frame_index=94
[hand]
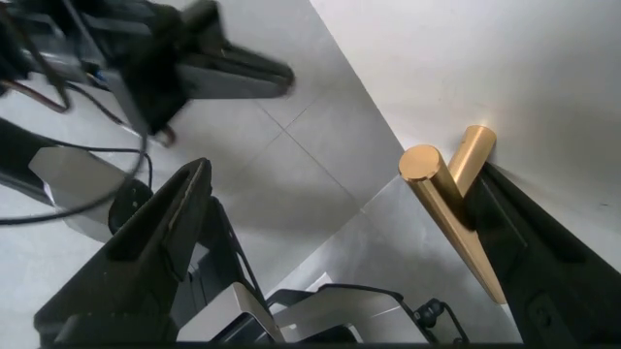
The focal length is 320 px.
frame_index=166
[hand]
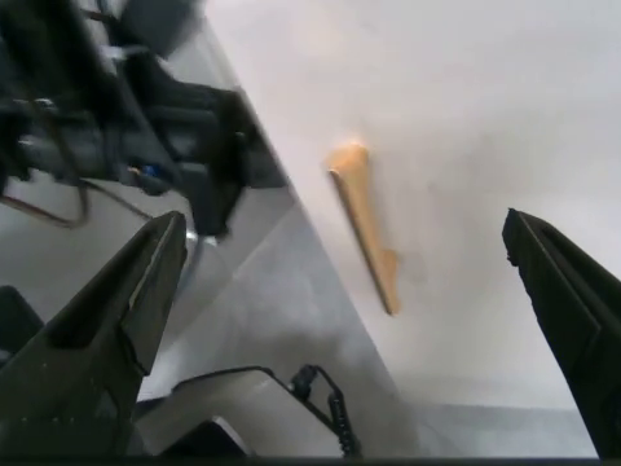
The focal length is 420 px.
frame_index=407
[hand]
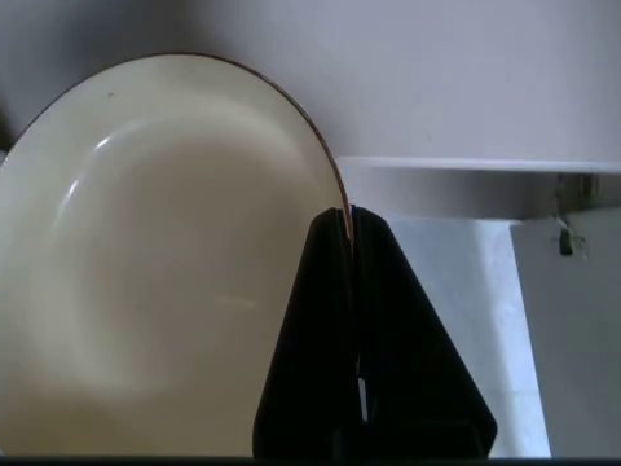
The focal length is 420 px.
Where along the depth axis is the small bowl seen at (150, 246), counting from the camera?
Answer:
6.3 in
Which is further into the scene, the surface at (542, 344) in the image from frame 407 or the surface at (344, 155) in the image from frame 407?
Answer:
The surface at (542, 344) in the image from frame 407
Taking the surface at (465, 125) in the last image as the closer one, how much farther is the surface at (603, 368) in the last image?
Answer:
6.9 in
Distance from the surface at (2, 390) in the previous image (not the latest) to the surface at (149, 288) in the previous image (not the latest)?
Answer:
1.3 in
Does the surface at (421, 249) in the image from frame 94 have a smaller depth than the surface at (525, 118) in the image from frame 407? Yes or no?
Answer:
No
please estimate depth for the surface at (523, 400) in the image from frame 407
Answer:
23.1 in
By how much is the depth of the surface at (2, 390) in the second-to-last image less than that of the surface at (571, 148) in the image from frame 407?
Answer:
4.6 in
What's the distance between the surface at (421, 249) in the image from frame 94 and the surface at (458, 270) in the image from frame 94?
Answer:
3.9 in
